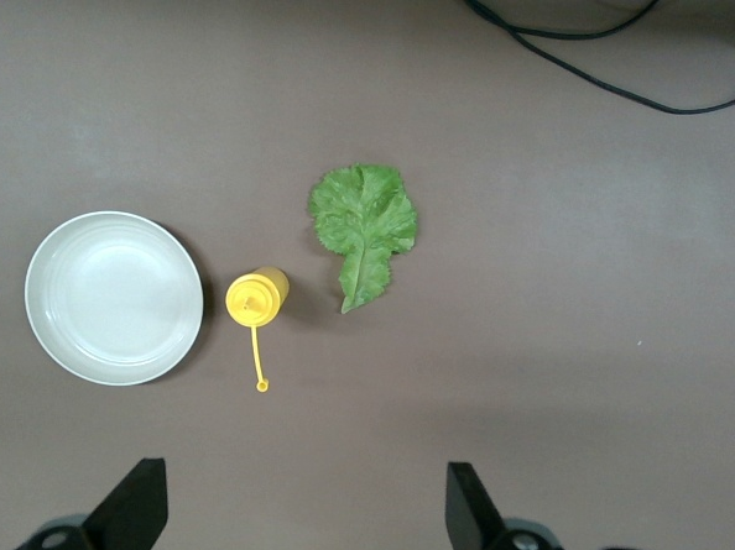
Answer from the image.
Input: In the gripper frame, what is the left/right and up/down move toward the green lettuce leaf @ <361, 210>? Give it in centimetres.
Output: Shift 3.6 cm right and 11.4 cm up.
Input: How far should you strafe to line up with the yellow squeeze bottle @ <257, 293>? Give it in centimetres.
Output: Looks like 5.9 cm left.
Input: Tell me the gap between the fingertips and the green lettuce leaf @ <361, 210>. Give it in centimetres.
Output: 40.6 cm.
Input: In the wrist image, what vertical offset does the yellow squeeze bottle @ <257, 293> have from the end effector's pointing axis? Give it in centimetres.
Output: 3.6 cm up in the tool frame.
